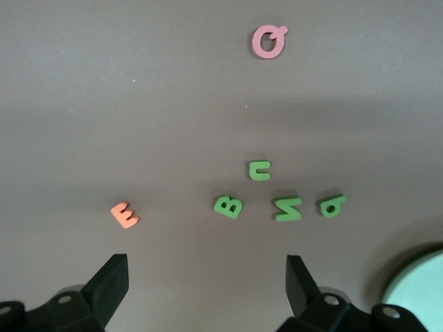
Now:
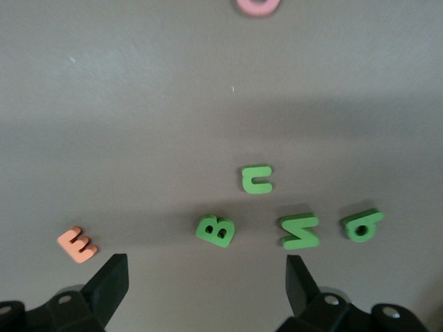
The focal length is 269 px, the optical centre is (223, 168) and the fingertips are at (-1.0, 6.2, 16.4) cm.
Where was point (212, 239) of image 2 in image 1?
[225, 212]
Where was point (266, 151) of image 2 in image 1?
[267, 150]
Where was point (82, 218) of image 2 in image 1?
[129, 195]
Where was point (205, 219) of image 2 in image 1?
[221, 198]
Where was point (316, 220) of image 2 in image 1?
[300, 200]
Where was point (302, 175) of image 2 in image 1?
[291, 168]
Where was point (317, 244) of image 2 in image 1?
[299, 218]
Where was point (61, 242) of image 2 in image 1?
[113, 212]
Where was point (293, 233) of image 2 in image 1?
[283, 209]
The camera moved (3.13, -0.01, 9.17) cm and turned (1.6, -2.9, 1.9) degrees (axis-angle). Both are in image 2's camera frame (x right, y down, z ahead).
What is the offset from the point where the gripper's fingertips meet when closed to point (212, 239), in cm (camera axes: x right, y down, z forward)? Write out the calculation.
Same point in image 1: (225, 212)
Lens distortion: small
Corrected for the turn = (225, 212) rotated by (-1.6, 2.9, -1.9) degrees = (240, 220)
Disparity in x = 240 - 212 = 28 px
Pixels from centre = 240 - 223 = 17 px
Depth = (focal length * move right - pixels from centre * move ahead) / disparity = (269 * 3.13 - 17 * 9.17) / 28 = (841.97 - 155.89) / 28 = 686.08 / 28 = 24.5 cm
Right of the camera = (x - centre x) * depth / focal length = (212 - 223) * 24.5 / 269 = -1.0 cm
Down from the camera = (y - centre y) * depth / focal length = (239 - 168) * 24.5 / 269 = 6.5 cm
From the fingertips = (right, down, depth) - fingertips = (-1.0, 6.5, 24.5) - (-1.0, 6.2, 16.4) = (0.0, 0.3, 8.1) cm
Between the fingers? no
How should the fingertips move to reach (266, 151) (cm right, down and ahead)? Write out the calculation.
Same point in image 1: (267, 150)
Lens distortion: small, but the parallax is too slight for a reliable depth
Depth: about 22.5 cm
Right of the camera = (x - centre x) * depth / focal length = (266 - 223) * 22.5 / 269 = 3.6 cm
Down from the camera = (y - centre y) * depth / focal length = (151 - 168) * 22.5 / 269 = -1.4 cm
From the fingertips = (right, down, depth) - fingertips = (3.6, -1.4, 22.5) - (-1.0, 6.2, 16.4) = (4.6, -7.6, 6.1) cm
Between the fingers? no
